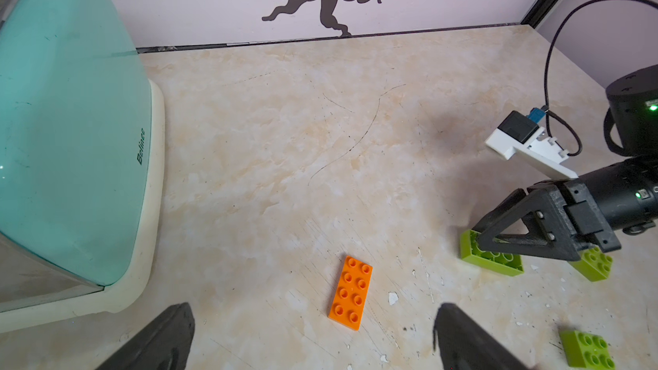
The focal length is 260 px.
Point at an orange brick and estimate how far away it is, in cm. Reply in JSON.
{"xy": [346, 312], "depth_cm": 26.8}
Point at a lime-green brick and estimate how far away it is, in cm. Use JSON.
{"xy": [503, 263], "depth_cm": 31.5}
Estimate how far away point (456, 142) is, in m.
0.430
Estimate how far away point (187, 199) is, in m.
0.318
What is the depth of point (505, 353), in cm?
7.0
